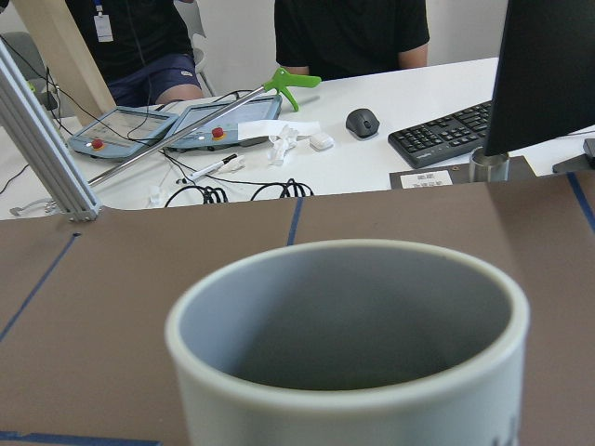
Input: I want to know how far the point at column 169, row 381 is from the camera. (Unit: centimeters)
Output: 49.5 cm.
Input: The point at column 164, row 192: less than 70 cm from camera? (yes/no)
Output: No.
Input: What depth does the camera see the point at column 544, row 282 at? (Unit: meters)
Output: 0.495 m.
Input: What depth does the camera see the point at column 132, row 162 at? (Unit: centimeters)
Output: 108.5 cm.
